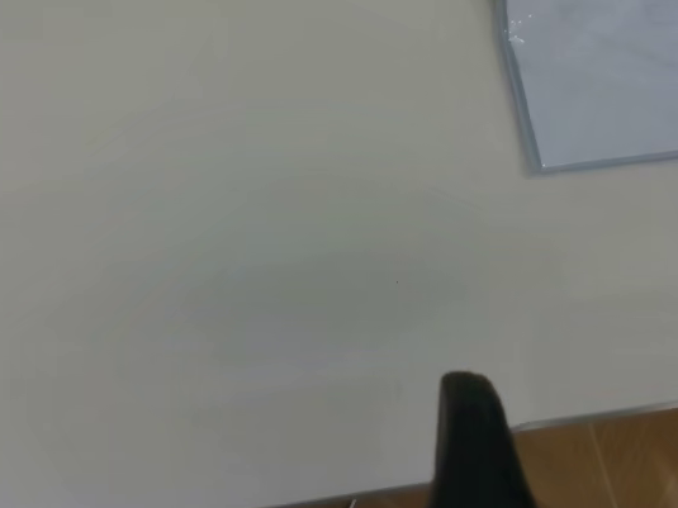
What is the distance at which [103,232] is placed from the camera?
526 mm

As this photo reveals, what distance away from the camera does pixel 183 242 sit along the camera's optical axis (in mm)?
523

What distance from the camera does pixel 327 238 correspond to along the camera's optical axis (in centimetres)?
52.3

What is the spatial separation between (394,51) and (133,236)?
0.782 feet

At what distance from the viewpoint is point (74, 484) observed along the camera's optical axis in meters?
0.457

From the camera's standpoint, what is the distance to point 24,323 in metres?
0.499

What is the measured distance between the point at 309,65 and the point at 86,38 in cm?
17.3

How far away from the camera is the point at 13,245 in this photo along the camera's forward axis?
1.716 feet

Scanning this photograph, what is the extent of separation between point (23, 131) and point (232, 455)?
28.2 cm

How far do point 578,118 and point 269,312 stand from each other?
0.262m

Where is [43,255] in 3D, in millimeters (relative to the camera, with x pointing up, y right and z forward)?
(-1, -197, 520)

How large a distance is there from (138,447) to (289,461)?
9.0 cm

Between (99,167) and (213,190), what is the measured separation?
0.274 ft

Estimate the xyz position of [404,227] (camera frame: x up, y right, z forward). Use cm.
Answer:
(1.8, 4.5, 52.6)

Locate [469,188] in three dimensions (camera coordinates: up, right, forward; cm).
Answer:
(4.6, 9.1, 53.8)

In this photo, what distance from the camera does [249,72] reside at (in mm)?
582

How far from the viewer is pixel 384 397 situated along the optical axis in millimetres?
477

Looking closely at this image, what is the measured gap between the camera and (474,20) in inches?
23.59
